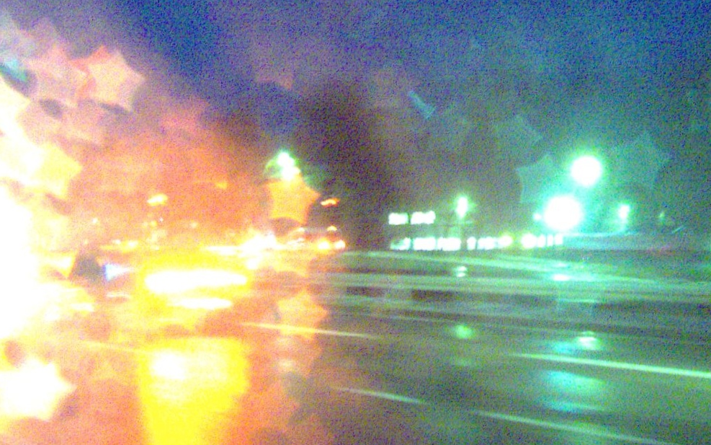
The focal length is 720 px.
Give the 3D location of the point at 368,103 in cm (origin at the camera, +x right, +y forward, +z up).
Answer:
(57, 3416, 543)

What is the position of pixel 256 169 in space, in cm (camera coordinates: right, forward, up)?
(-601, 4331, 306)

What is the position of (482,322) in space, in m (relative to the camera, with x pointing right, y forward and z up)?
(2.51, 14.36, -1.94)

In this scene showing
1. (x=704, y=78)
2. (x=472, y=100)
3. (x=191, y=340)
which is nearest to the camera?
(x=191, y=340)

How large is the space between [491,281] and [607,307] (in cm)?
224

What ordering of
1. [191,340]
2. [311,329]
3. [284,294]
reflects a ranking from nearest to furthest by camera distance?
[191,340] → [311,329] → [284,294]

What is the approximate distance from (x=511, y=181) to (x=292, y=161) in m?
20.7

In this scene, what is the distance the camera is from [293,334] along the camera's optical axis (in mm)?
12238

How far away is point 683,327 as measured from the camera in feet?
39.8

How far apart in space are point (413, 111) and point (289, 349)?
85.5 feet

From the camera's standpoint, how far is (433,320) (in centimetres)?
1442

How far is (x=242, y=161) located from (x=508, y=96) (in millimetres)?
21907

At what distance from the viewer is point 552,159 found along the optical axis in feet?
184

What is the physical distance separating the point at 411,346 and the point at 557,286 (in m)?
4.36

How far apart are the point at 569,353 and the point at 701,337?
131 inches

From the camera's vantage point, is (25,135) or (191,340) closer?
(191,340)

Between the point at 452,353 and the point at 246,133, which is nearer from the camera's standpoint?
the point at 452,353

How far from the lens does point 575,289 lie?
529 inches

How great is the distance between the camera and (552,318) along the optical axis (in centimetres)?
1372

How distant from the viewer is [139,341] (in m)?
11.6

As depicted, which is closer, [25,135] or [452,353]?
[452,353]

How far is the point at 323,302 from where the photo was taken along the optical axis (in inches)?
695

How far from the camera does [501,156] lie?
187ft
